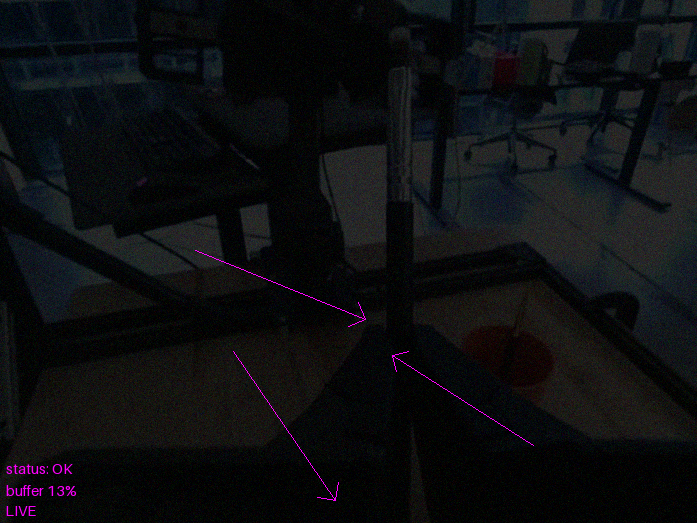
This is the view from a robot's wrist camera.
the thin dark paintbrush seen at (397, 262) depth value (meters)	0.11
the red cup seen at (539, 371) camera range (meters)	0.44
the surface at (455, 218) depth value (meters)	2.87
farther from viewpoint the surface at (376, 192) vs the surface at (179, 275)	surface at (376, 192)
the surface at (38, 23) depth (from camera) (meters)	3.07
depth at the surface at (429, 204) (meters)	2.96
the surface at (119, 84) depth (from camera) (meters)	3.33
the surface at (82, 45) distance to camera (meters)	3.19
